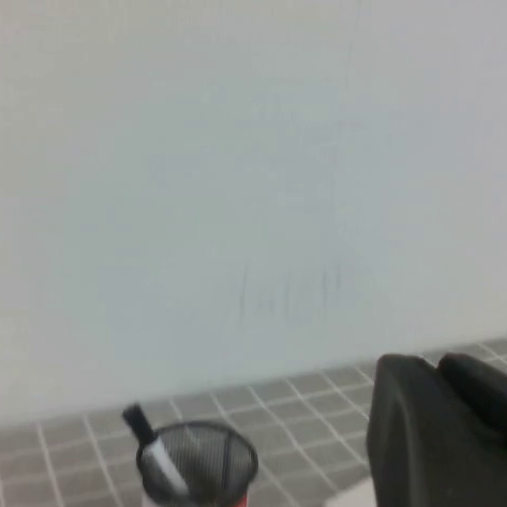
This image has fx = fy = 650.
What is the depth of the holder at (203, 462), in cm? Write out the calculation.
Real size ≈ 8.9 cm
Edge pixels: (138, 467), (256, 467)
Size in pixels = 256 - 138 = 118 px
Distance = focal length * real size / size in pixels = 650 * 8.9 / 118 = 49.0 cm
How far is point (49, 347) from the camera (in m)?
0.67
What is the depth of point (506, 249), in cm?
82.0
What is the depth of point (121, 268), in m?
0.65
